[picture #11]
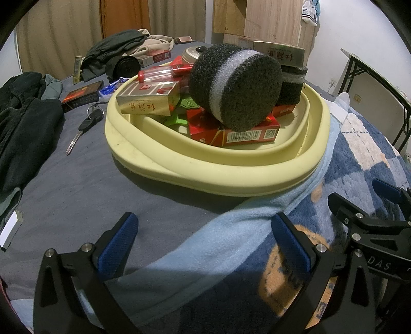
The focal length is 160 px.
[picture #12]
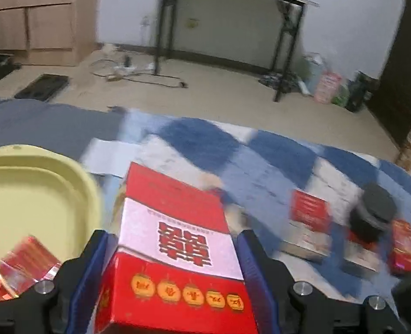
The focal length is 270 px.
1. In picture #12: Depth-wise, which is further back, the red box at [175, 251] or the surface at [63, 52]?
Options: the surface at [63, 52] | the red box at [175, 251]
the surface at [63, 52]
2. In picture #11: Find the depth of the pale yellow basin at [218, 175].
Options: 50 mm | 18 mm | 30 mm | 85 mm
85 mm
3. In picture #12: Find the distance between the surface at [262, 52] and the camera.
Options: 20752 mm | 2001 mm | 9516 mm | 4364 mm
2001 mm
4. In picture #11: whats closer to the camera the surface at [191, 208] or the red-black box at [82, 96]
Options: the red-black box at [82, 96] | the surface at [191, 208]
the surface at [191, 208]
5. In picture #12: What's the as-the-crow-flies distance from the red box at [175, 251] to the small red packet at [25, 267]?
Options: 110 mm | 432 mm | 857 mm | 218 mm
218 mm
